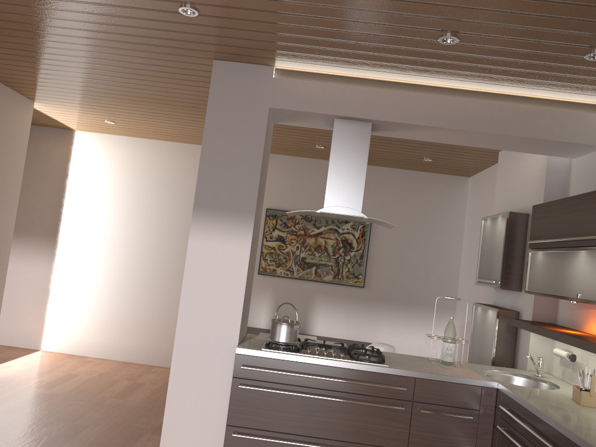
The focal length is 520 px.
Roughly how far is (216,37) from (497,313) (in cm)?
281

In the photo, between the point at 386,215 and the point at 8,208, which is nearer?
the point at 8,208

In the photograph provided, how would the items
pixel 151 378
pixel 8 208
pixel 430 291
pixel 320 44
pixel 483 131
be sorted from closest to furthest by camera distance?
1. pixel 320 44
2. pixel 483 131
3. pixel 8 208
4. pixel 151 378
5. pixel 430 291

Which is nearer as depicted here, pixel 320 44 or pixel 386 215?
pixel 320 44

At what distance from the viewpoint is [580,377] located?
110 inches

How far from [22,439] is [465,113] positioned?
372 centimetres

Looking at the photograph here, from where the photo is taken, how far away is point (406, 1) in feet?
7.62

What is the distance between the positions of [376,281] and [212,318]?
3.26 m

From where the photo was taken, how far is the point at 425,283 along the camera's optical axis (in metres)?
6.13

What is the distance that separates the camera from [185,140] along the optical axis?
614cm

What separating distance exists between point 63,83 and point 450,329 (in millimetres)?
3660

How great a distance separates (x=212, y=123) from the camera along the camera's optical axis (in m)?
3.33

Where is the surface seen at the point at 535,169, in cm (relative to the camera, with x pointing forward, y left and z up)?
(393, -181, 41)

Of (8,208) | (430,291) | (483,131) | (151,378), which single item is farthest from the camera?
(430,291)

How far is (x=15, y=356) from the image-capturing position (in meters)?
5.77

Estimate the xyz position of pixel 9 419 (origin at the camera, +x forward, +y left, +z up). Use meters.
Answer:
(3.93, 2.20, -1.49)

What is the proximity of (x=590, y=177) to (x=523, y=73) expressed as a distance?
38.2 inches

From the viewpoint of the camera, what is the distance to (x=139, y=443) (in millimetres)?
3779

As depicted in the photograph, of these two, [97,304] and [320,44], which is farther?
[97,304]

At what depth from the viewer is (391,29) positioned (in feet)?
8.57

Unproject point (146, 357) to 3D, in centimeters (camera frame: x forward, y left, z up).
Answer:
(616, 181, -160)

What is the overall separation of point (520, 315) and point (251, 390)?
6.95 ft

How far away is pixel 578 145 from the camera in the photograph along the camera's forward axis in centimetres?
329
